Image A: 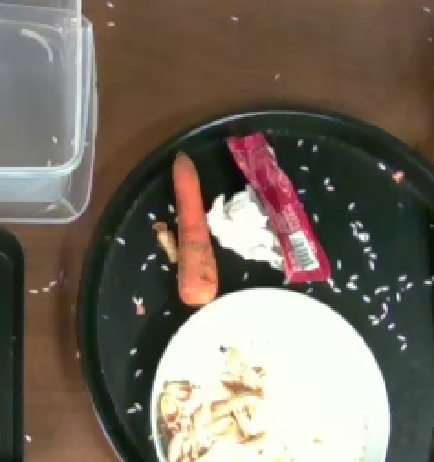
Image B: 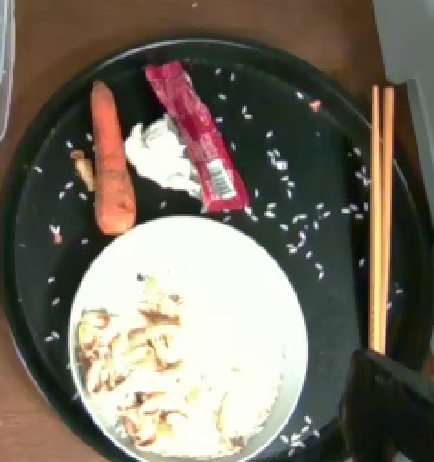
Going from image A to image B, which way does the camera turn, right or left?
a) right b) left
a) right
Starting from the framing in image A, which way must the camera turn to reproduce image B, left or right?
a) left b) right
b) right
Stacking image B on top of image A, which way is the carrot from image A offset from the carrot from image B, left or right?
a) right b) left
a) right
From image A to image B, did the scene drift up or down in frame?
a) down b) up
b) up
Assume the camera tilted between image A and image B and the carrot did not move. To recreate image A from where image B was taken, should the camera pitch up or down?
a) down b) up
b) up
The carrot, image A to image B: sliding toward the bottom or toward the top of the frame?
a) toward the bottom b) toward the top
b) toward the top
